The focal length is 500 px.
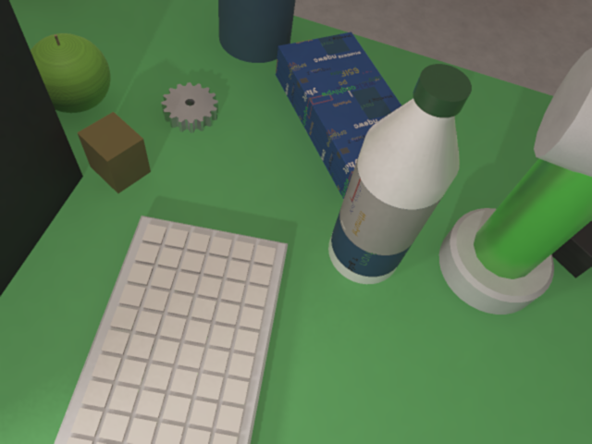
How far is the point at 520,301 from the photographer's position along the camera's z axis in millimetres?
411

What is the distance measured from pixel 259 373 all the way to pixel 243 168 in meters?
0.202

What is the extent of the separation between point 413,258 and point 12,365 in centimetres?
33.8

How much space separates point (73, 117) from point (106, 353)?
0.252 metres

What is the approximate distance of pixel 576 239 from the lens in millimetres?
448

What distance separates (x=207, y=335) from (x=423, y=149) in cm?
21.1

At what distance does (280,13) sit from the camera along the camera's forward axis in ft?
1.716

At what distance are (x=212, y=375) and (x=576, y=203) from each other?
0.278 meters

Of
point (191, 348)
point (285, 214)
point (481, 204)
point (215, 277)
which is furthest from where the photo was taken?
point (481, 204)

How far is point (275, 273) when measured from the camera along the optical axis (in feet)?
1.375

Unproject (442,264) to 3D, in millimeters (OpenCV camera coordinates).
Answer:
(131, 38, 447)

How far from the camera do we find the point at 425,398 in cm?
39.3

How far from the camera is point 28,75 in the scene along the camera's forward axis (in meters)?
0.347

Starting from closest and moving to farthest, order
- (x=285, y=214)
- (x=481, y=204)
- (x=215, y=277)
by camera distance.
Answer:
(x=215, y=277) < (x=285, y=214) < (x=481, y=204)

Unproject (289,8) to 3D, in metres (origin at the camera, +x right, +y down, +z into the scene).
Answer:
(-0.007, -0.225, 0.529)

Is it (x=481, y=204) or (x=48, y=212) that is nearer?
(x=48, y=212)

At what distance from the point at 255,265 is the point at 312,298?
5.6cm

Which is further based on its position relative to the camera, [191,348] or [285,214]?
[285,214]

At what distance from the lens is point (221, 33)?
561 millimetres

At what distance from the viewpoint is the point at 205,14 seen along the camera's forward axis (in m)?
0.602

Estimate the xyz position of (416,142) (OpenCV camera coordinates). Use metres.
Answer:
(0.073, -0.048, 0.301)

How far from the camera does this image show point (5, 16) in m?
0.309

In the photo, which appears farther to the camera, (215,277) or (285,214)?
(285,214)
